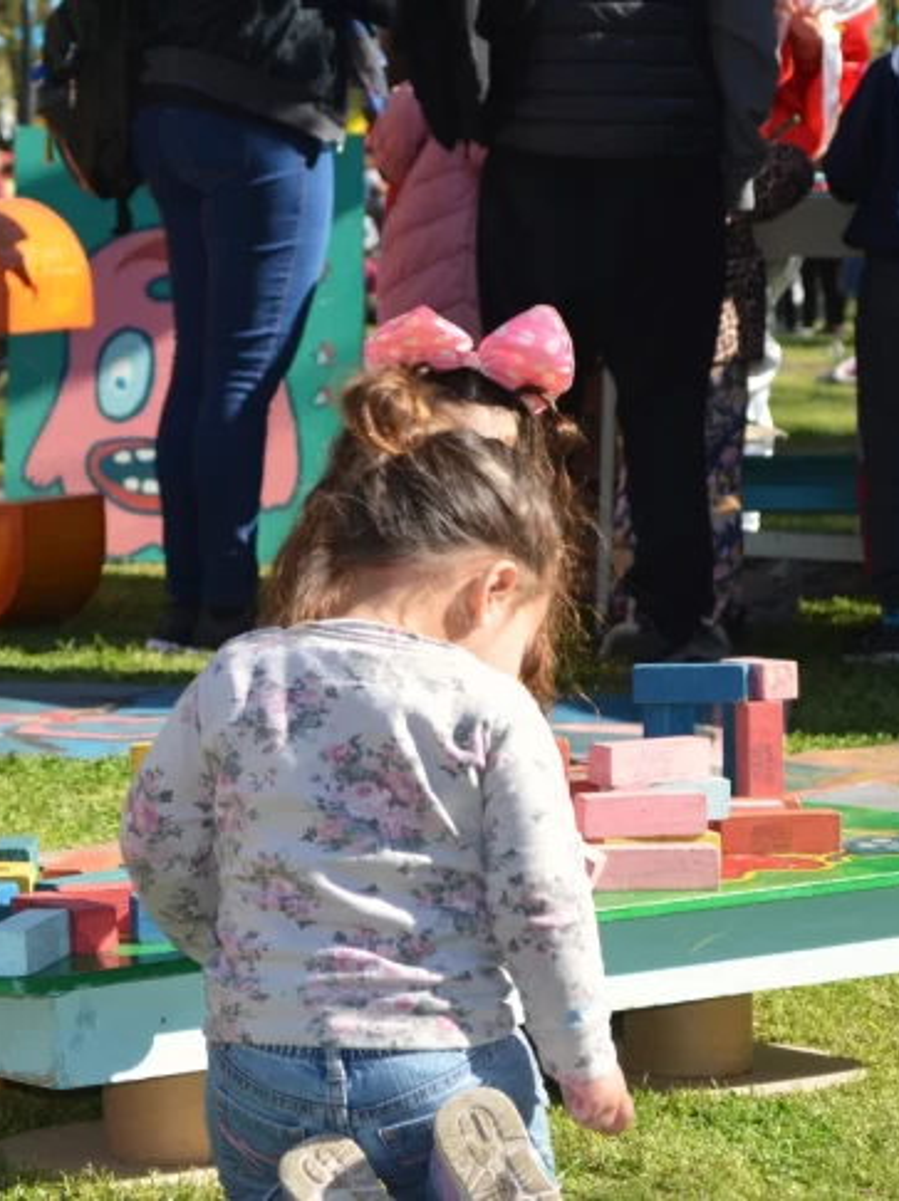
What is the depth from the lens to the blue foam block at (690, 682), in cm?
632.7
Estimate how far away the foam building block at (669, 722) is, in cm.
641.9
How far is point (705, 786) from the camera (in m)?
5.99
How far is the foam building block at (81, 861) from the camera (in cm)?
642.9
